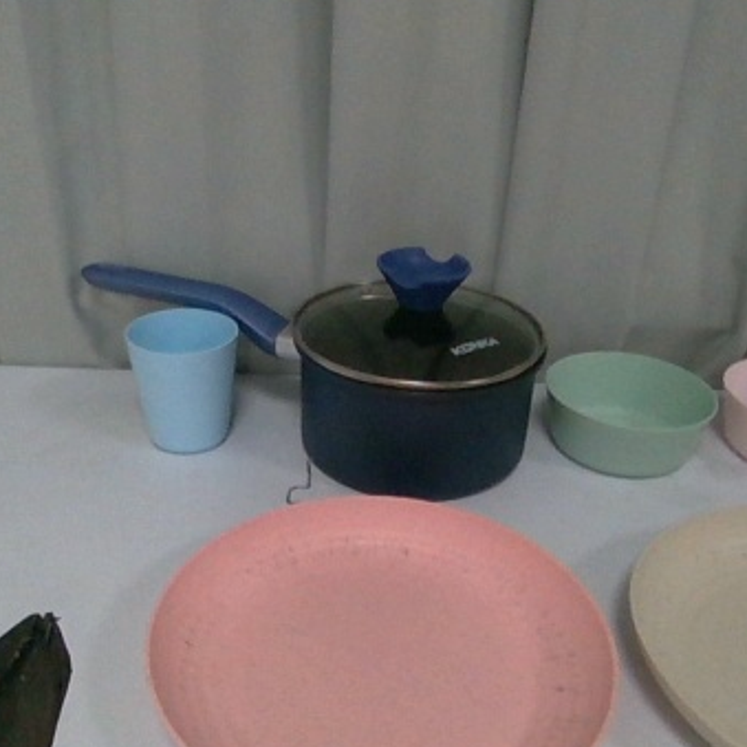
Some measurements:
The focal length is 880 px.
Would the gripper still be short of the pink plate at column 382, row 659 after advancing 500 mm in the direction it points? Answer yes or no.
No.
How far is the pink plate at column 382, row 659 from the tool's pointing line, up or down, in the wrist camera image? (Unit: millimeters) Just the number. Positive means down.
+254
